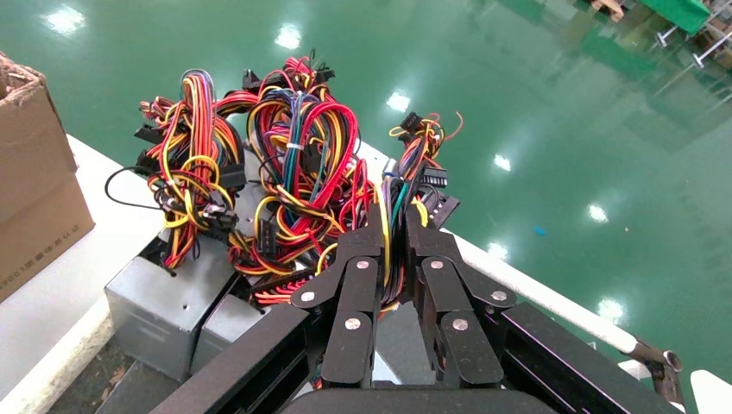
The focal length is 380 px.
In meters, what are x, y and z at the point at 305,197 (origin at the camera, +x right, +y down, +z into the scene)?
(-0.045, -0.010, 0.268)

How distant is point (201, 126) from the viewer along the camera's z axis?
0.25m

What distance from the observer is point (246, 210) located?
29.0cm

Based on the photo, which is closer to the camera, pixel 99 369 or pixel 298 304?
pixel 298 304

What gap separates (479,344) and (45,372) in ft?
1.04

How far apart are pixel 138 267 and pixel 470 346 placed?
0.768 ft

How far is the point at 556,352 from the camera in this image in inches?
3.21

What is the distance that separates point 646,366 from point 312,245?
1.665 ft

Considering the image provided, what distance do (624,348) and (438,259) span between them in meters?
0.52

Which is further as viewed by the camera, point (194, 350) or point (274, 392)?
point (194, 350)

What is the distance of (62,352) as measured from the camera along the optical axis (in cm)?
26.5

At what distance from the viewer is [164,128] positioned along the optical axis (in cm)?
29.6

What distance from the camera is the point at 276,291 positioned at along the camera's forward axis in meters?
0.27

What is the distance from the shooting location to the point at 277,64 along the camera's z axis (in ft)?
6.03

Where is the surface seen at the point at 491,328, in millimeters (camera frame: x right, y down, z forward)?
(32, 31, 98)

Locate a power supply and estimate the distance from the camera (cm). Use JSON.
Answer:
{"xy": [160, 306], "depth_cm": 23.5}

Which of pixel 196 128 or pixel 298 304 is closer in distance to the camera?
pixel 298 304

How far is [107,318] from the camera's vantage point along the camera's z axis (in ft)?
0.92
